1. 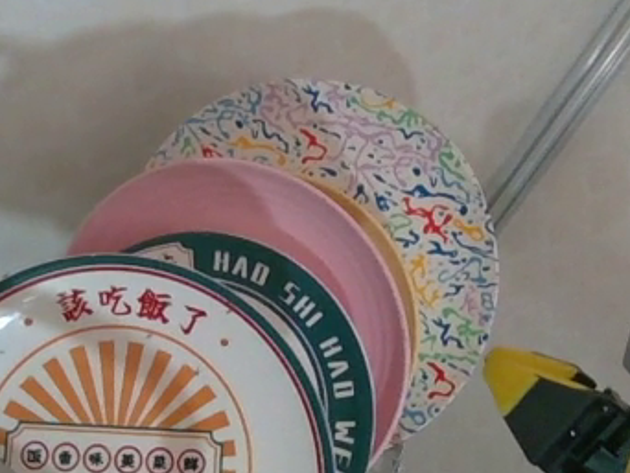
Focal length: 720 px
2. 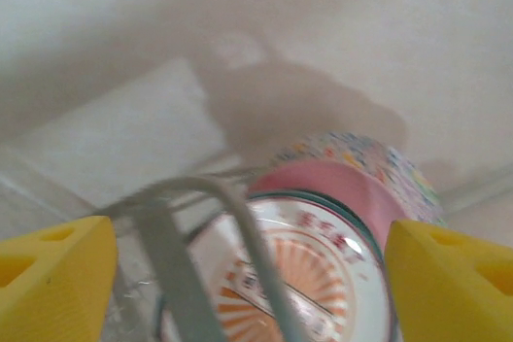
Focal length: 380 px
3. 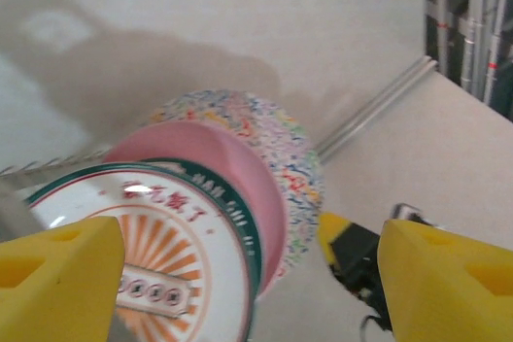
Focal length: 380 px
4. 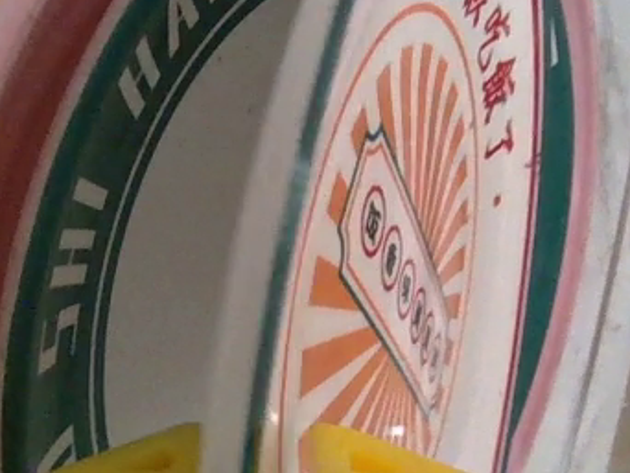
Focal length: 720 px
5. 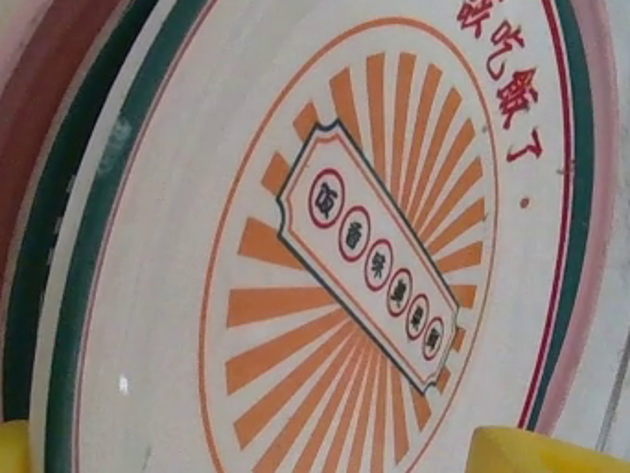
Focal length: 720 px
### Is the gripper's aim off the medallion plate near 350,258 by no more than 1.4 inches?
yes

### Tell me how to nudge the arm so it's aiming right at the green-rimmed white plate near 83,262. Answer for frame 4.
left by 1.2 inches, up by 0.4 inches

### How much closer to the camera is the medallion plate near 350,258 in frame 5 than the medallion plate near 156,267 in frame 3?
4.7 inches

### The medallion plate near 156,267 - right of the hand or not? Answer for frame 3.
no

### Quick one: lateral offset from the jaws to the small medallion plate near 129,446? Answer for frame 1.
left by 2.1 inches

